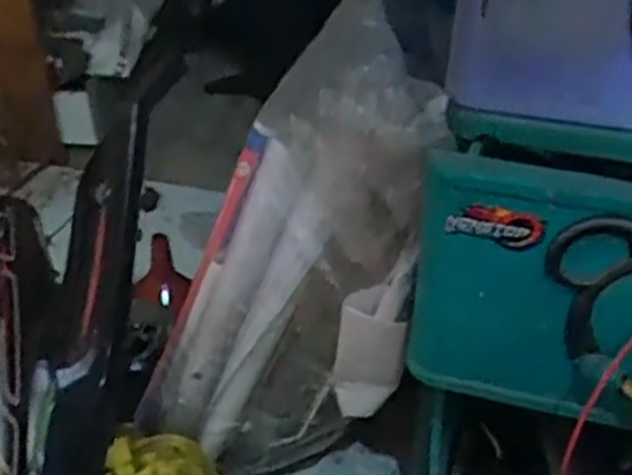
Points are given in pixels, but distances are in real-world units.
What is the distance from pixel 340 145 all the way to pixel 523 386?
0.738ft

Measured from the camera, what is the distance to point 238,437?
2.623 ft

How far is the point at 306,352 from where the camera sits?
0.733m

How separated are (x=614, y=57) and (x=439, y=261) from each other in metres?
0.180

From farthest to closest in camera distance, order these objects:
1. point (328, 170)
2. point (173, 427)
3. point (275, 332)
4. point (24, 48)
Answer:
point (24, 48) → point (173, 427) → point (275, 332) → point (328, 170)

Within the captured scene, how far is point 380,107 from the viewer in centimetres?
59.4

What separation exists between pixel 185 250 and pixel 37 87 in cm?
39.4

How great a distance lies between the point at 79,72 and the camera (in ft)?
4.734

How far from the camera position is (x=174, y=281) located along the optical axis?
1.024 m

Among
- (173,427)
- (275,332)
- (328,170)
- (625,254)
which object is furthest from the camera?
(173,427)

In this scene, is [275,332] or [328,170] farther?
[275,332]

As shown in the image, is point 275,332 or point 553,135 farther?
point 275,332

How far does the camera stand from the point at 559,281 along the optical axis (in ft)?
1.908

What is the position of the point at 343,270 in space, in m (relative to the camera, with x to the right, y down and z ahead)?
(0.022, 0.027, 0.694)

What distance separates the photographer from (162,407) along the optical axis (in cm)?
80.5

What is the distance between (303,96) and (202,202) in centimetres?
69.4

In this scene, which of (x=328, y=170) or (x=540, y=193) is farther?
(x=328, y=170)

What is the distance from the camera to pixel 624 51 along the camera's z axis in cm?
49.2

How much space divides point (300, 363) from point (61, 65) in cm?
92.0

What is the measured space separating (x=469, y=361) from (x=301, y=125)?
22.1 cm

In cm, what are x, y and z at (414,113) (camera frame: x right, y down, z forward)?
(7.2, -9.1, 61.9)

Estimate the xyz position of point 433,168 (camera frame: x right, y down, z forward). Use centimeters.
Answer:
(8.0, -4.7, 57.9)

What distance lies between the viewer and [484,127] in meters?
0.596
